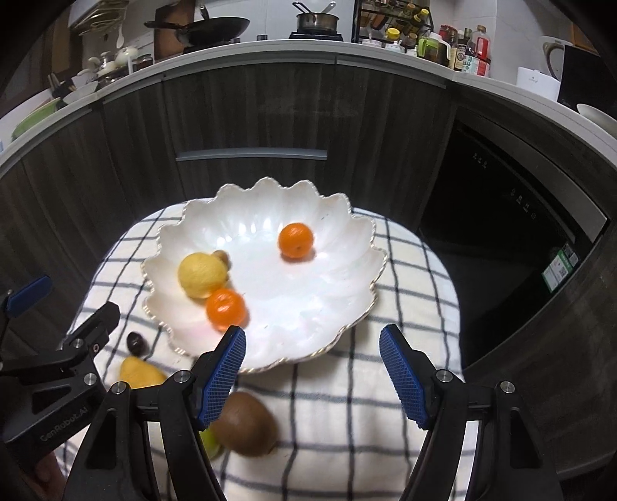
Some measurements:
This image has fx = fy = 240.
> What is the depth value of the white scalloped bowl at (347,305)? Use centimetres. Use a full sentence.
The white scalloped bowl at (347,305) lies at roughly 25.8 centimetres from the camera.
> please estimate depth for the kiwi at (245,426)
Use centimetres. Use a full sentence.
Seen from the camera, the kiwi at (245,426) lies at a depth of 15.5 centimetres.
> Note to self: check how much farther the spot at (463,278) is from the camera than the lemon at (203,274). Use centimetres. Use a full sentence.
Measured from the camera, the spot at (463,278) sits behind the lemon at (203,274) by 33.9 centimetres.
> I want to know how far the spot at (145,273) is from the camera. Use centimetres. Use a full sentence.
In this image, the depth of the spot at (145,273) is roughly 22.6 centimetres.
> How much further from the camera does the spot at (253,129) appear to be than the spot at (491,278)? Use centimetres. Use a full sentence.
The depth gap between the spot at (491,278) and the farther spot at (253,129) is 24.4 centimetres.
> Looking at this photo, what's the depth of the spot at (476,146)? Use centimetres. Use a full sentence.
From where the picture was taken, the spot at (476,146) is about 47.5 centimetres away.
